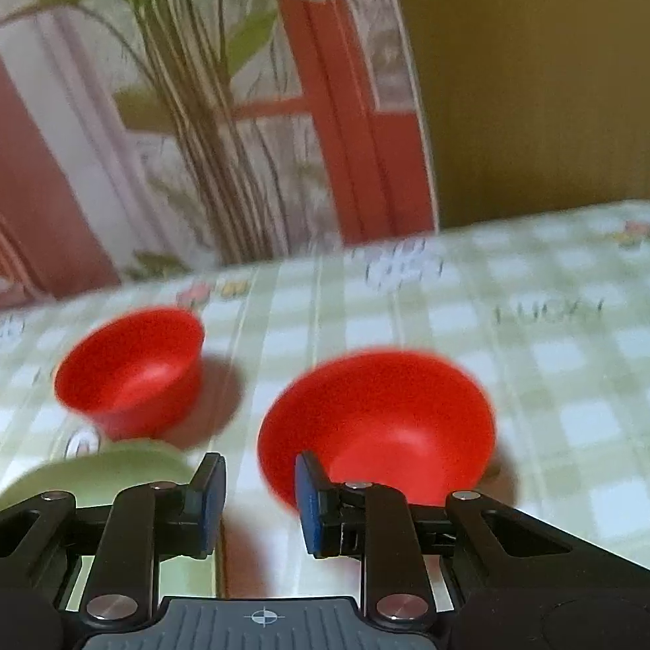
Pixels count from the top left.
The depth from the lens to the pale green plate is twenty-seven centimetres.
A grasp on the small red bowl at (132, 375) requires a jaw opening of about eleven centimetres.
